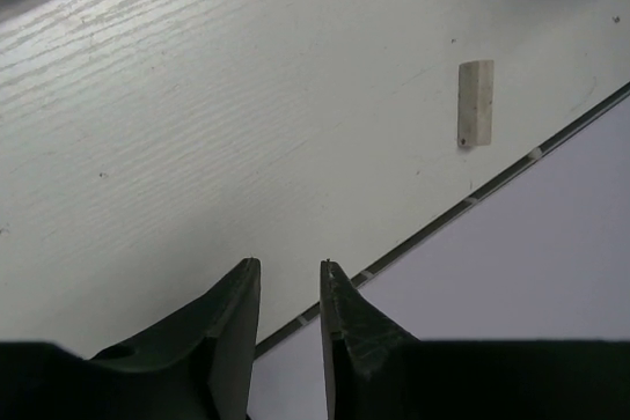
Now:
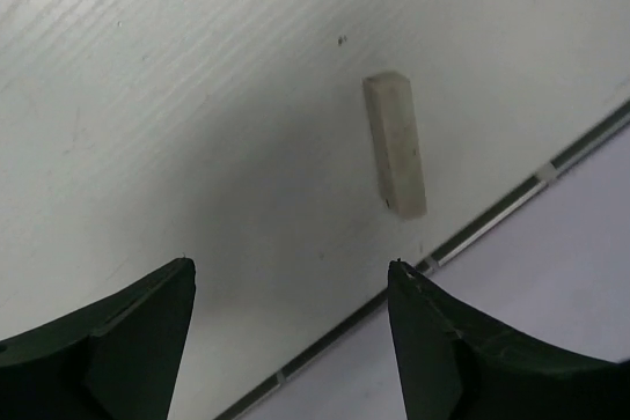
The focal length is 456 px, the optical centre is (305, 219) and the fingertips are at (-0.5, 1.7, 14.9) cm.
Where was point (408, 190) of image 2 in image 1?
[484, 125]
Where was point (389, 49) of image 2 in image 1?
[484, 43]
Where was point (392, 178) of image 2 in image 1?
[476, 116]
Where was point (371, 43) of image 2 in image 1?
[472, 41]
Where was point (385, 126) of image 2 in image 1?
[479, 83]
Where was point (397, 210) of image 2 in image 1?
[475, 138]
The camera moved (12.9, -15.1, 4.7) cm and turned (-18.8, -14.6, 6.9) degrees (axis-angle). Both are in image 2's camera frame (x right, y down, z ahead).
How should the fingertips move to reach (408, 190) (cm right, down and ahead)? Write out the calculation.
Match in image 1: (484, 125)
Lens distortion: small
With the camera's turn undone = (484, 125) rotated by (18.8, 14.6, -6.9) degrees = (654, -120)
Shift in y = -120 - 190 = -310 px
Pixels from centre = -120 - 219 = -339 px
Depth = (focal length * move down - pixels from centre * move ahead) / shift = (456 * (-15.1) - (-339) * 4.7) / (-310) = (-6885.6 - (-1593.3)) / (-310) = -5292.3 / (-310) = 17.1 cm
Right of the camera = (x - centre x) * depth / focal length = (408 - 305) * 17.1 / 456 = 3.9 cm
Down from the camera = (y - centre y) * depth / focal length = (190 - 219) * 17.1 / 456 = -1.1 cm
From the fingertips = (right, down, depth) - fingertips = (3.9, -1.1, 17.1) - (-0.5, 1.7, 14.9) = (4.4, -2.8, 2.2) cm
Would closing now pinch that exact spot? no
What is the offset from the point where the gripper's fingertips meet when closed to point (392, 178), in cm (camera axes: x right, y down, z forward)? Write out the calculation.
Match in image 1: (476, 116)
Lens distortion: small
With the camera's turn undone = (476, 116) rotated by (18.8, 14.6, -6.9) degrees = (642, -131)
Shift in y = -131 - 178 = -309 px
Pixels from centre = -131 - 219 = -350 px
Depth = (focal length * move down - pixels from centre * move ahead) / shift = (456 * (-15.1) - (-350) * 4.7) / (-309) = (-6885.6 - (-1645)) / (-309) = -5240.6 / (-309) = 17.0 cm
Right of the camera = (x - centre x) * depth / focal length = (392 - 305) * 17.0 / 456 = 3.2 cm
Down from the camera = (y - centre y) * depth / focal length = (178 - 219) * 17.0 / 456 = -1.5 cm
From the fingertips = (right, down, depth) - fingertips = (3.2, -1.5, 17.0) - (-0.5, 1.7, 14.9) = (3.7, -3.2, 2.1) cm
Would closing now pinch that exact spot? no
